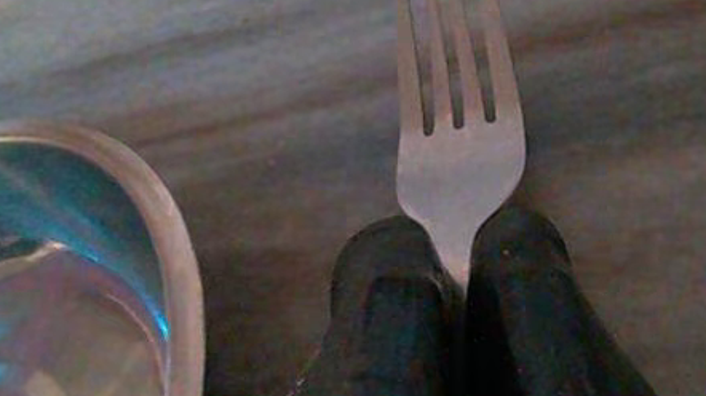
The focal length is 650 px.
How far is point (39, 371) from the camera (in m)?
0.122
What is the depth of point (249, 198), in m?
0.121
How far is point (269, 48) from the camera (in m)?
0.143
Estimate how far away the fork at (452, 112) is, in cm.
12.0
